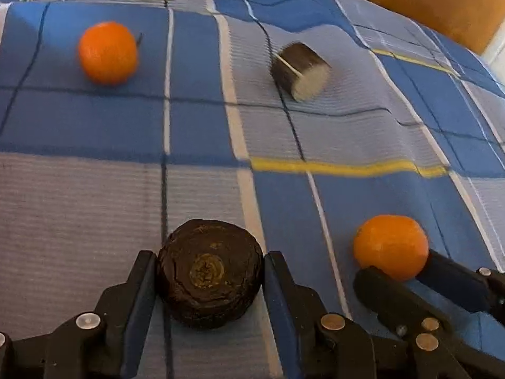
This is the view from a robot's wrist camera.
I'd like to know the width of the dark round fruit at x=209, y=272. I need it in centimetres. No need to be exact. Answer in JSON.
Answer:
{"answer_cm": 4}
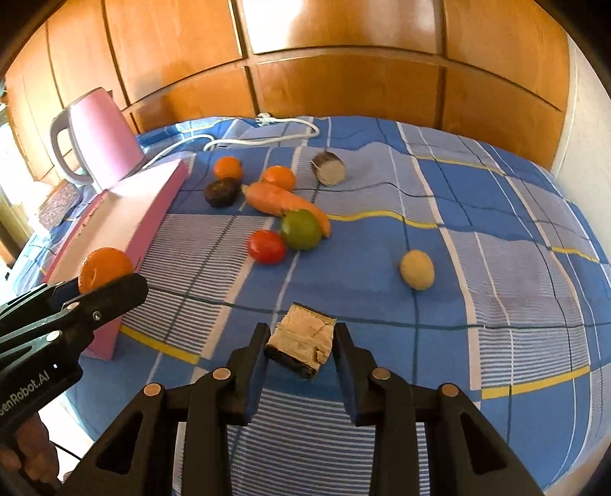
I'd like to know the width of the tomato at x=266, y=245. I need it in centimetres. No need to be exact. Answer in JSON.
Answer:
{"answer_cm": 3}
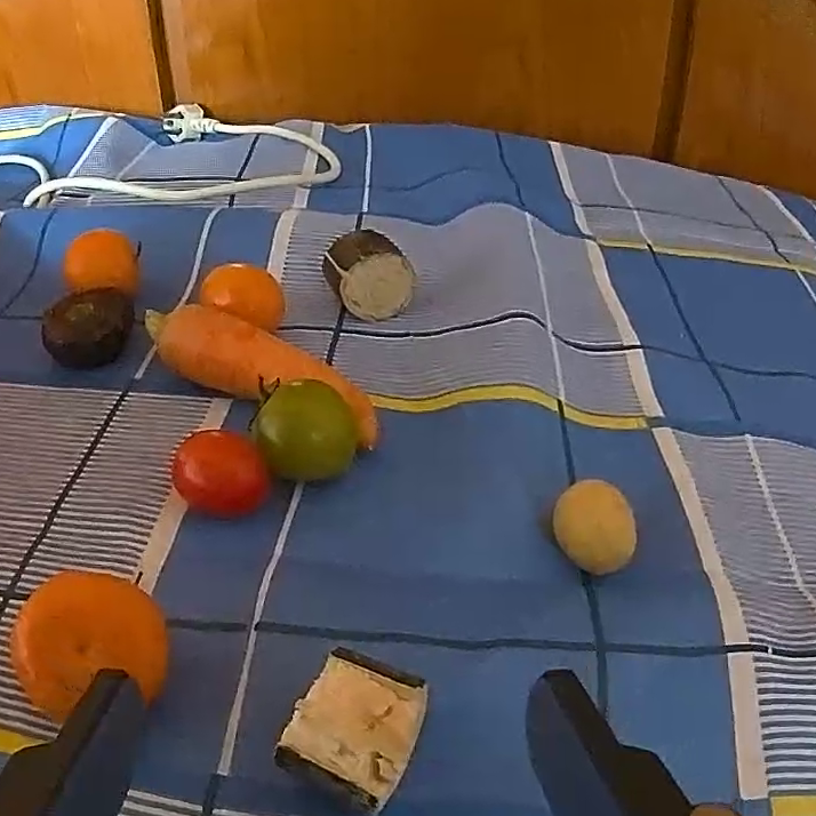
I'd like to know the width of the red tomato at x=218, y=472. I need it in centimetres. No need to be exact. Answer in JSON.
Answer:
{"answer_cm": 3}
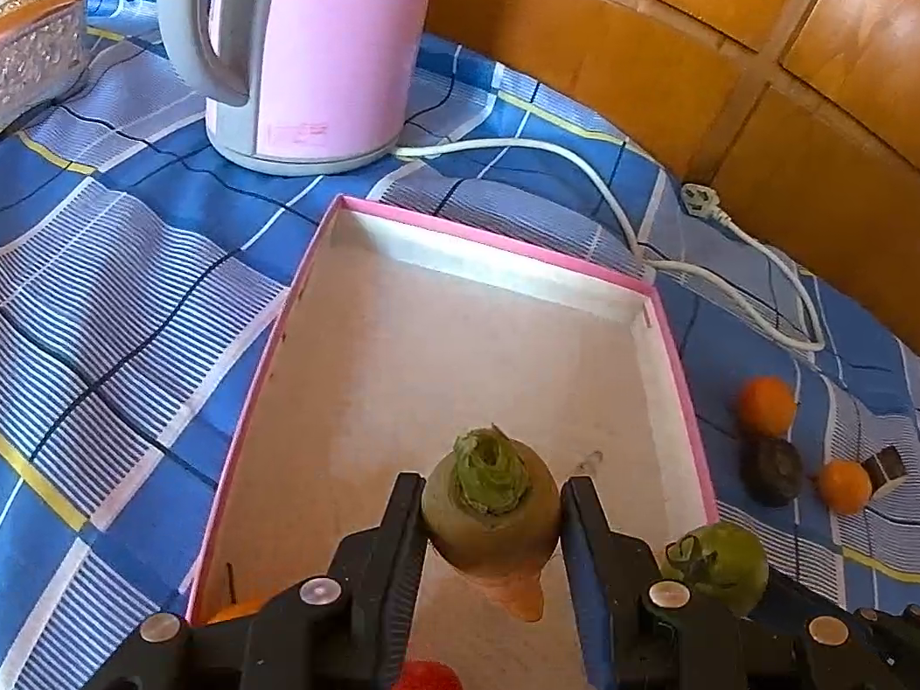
I'd like to know the width of the carrot at x=488, y=498. I need it in centimetres. No need to be exact. Answer in JSON.
Answer:
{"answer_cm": 3}
